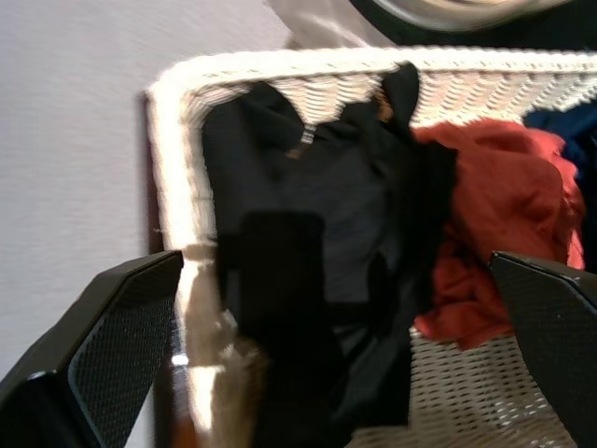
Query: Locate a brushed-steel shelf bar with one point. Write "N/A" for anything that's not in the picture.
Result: N/A
